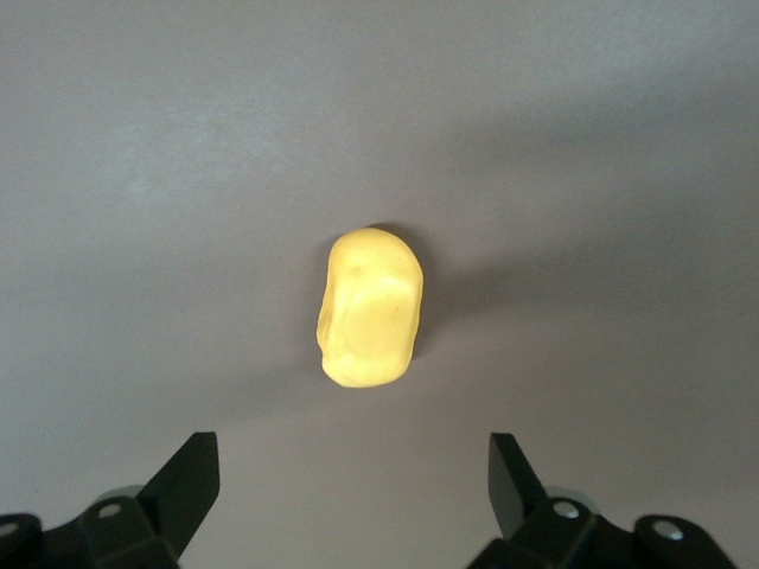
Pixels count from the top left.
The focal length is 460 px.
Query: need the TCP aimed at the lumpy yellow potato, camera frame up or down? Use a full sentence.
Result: To point right at the lumpy yellow potato, the image-frame shift for the gripper is up.
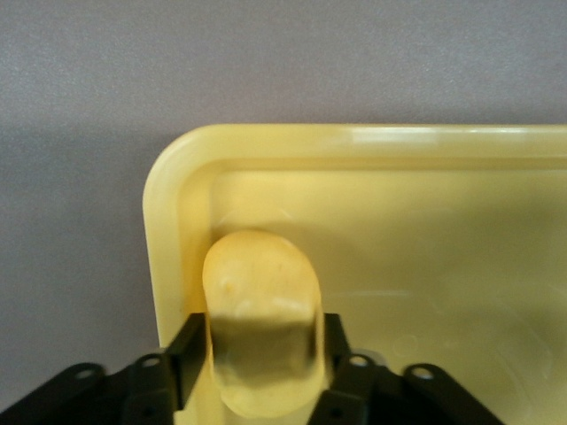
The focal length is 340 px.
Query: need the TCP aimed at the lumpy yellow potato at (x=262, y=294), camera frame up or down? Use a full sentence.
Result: To point right at the lumpy yellow potato, the image-frame shift for the gripper is up.
